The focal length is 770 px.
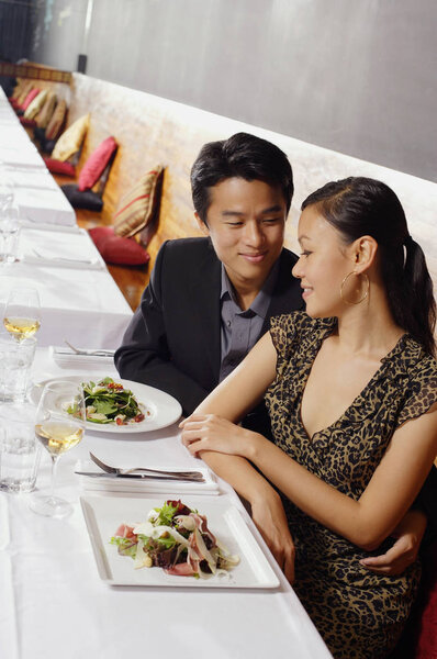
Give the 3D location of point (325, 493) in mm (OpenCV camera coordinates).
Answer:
(223, 342, 1603)

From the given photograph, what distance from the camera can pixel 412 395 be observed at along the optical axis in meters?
1.64

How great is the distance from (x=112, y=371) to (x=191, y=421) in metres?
0.39

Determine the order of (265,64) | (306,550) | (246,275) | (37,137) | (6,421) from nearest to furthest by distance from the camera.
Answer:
(6,421) → (306,550) → (246,275) → (265,64) → (37,137)

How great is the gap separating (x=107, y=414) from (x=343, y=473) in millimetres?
528

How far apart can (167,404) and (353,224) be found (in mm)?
595

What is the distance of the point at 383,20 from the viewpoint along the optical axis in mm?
2789

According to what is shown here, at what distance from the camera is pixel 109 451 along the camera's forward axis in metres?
1.55

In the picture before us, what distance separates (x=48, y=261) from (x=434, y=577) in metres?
1.83

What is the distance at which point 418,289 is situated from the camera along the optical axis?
5.65 ft

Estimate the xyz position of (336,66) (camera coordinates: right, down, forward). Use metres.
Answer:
(0.48, -1.07, 3.13)

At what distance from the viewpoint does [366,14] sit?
291cm

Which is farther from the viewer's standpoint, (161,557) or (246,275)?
(246,275)

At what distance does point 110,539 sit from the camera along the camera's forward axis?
123cm

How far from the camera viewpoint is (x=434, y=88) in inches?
97.0

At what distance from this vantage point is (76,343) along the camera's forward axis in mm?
2428

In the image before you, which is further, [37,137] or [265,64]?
[37,137]

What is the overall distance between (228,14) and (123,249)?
1.57 meters

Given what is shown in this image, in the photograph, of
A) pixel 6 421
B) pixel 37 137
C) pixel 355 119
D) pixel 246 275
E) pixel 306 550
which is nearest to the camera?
pixel 6 421

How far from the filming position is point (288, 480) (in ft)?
5.32

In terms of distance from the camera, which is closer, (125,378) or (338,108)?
(125,378)

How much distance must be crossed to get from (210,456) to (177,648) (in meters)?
0.62

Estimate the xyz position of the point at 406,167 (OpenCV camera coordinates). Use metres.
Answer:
(0.63, -0.54, 2.57)
